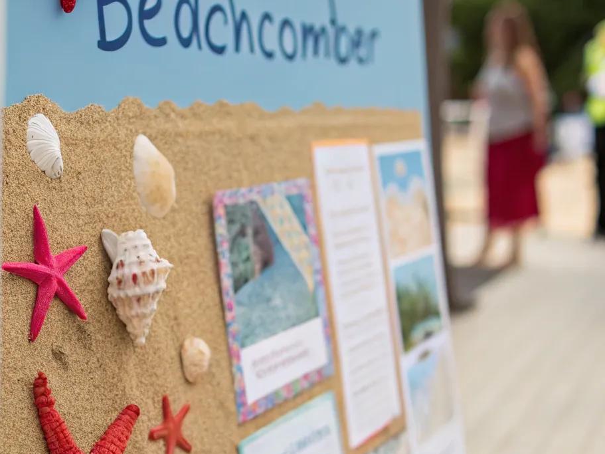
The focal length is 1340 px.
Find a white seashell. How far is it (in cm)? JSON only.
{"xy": [135, 280], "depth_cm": 103.6}
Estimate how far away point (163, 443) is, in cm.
111.2
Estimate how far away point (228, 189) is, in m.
1.201
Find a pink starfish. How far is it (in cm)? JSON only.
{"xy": [47, 276], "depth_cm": 98.6}
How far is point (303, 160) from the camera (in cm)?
132.8
